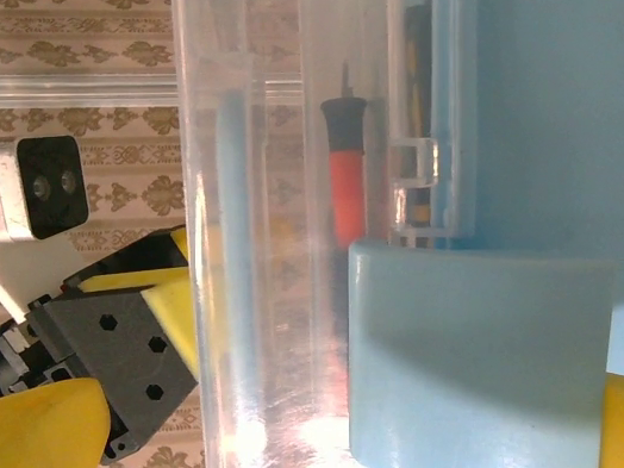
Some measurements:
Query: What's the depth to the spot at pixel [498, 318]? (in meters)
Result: 0.085 meters.
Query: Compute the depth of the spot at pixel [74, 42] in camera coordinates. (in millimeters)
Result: 674 millimeters.
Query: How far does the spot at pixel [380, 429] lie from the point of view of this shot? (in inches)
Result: 3.7 inches.
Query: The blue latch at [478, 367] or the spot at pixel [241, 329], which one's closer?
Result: The blue latch at [478, 367].
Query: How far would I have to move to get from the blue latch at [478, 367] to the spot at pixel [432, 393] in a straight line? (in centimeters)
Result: 1.0 centimeters.
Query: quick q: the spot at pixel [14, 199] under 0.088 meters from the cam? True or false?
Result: False.
